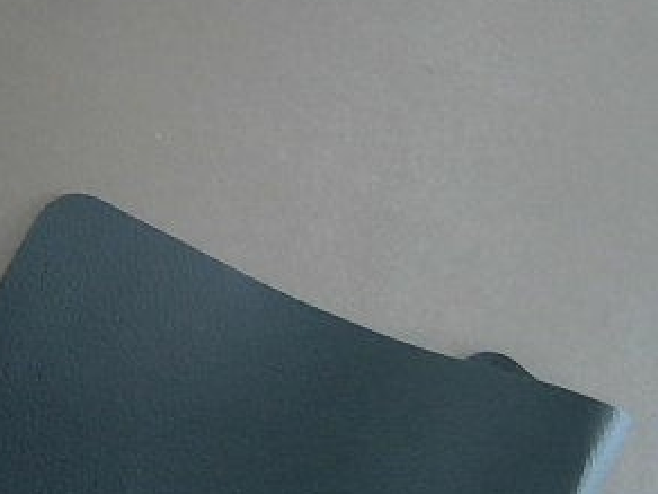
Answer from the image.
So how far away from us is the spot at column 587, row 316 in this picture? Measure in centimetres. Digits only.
29.5
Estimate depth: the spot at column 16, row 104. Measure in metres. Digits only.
0.261
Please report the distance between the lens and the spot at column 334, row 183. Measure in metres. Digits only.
0.283
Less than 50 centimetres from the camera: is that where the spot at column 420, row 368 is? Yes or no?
Yes.
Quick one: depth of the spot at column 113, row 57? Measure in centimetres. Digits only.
27.5
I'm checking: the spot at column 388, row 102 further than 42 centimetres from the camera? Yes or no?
No.
